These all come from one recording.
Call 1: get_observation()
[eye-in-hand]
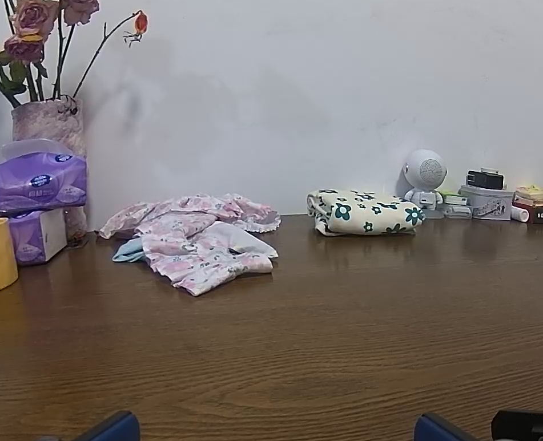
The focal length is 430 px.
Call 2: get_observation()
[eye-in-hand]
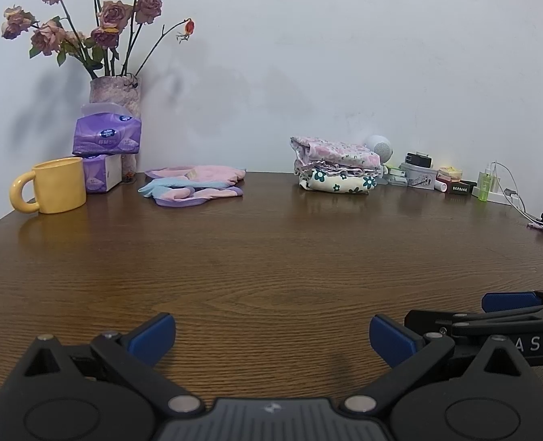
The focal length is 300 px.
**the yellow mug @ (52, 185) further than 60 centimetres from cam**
no

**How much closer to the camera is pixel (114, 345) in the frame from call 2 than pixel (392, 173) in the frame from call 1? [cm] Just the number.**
75.8

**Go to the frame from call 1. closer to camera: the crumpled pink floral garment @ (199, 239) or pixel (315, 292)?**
pixel (315, 292)

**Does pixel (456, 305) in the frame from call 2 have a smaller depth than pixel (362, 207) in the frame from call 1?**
yes

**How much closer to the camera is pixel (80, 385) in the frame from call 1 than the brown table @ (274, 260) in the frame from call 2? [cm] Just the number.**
6.4

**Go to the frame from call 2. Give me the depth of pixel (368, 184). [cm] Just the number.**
60.1

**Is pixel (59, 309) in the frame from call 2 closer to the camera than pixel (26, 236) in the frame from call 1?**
yes

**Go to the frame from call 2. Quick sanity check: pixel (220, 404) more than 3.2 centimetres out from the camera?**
yes

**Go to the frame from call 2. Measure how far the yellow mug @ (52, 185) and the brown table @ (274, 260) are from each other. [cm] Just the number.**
36.6

